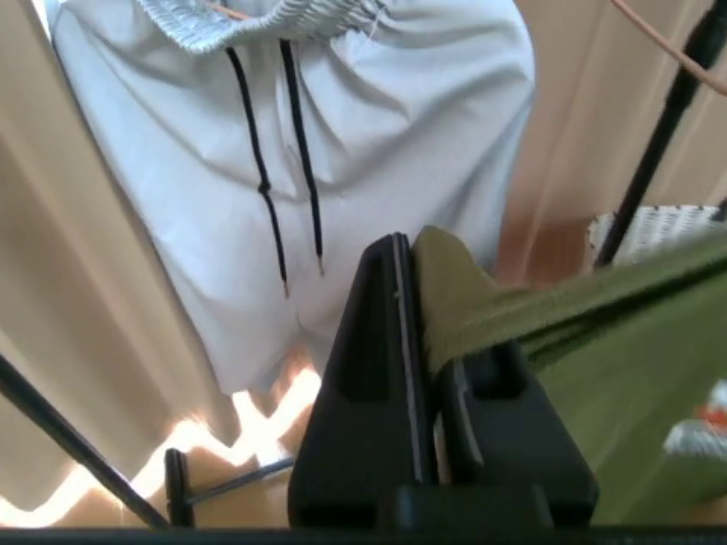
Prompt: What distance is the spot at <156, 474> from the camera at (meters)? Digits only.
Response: 0.980

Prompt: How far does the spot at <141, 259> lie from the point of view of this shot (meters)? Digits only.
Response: 0.666

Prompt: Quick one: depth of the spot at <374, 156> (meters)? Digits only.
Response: 0.359

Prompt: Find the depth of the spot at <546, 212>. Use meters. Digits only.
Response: 0.893

